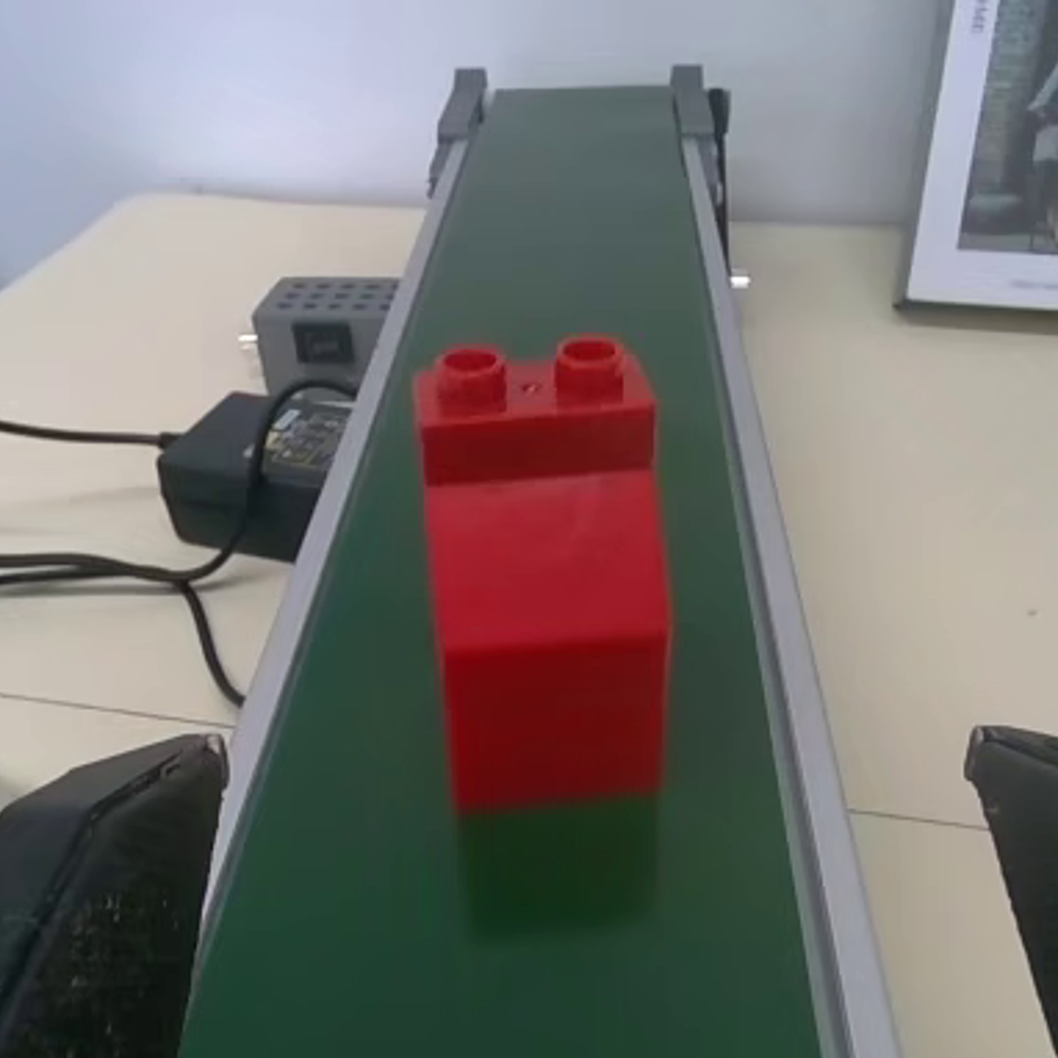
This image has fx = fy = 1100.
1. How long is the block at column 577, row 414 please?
33 millimeters
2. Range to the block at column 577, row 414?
153 millimeters
